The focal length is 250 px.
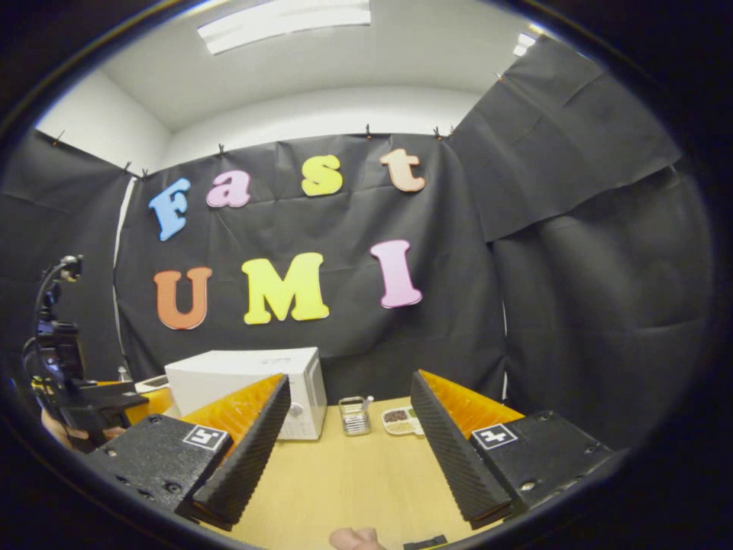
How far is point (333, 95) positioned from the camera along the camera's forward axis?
1.452 metres

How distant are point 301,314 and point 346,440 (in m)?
0.554

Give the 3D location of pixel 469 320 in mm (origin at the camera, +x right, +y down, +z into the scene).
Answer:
(416, 203, 909)

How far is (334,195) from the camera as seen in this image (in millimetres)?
1007

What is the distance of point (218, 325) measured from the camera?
2.809 ft

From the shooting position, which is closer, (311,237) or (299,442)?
(299,442)

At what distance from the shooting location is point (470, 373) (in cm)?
86.9

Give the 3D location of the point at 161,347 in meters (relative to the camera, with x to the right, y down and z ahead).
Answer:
(-0.894, 0.362, 0.748)

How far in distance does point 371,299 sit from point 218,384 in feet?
2.046

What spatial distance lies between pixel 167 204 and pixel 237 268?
0.575 metres

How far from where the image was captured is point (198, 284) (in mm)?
867

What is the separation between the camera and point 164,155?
1213mm

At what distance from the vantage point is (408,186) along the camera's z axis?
1.025 meters

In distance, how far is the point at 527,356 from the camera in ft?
2.402

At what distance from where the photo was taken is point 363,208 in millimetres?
997

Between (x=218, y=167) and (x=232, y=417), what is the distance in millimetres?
1321

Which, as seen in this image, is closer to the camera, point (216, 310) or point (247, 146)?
point (216, 310)

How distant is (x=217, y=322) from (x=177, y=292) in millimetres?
254

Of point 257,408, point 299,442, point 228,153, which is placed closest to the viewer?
point 257,408

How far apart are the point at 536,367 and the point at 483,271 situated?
0.499m

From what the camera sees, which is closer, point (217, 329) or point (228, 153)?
point (217, 329)

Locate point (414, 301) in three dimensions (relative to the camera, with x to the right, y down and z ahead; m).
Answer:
(0.184, 0.113, 0.921)

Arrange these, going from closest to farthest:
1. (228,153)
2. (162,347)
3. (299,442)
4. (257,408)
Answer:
(257,408), (299,442), (162,347), (228,153)
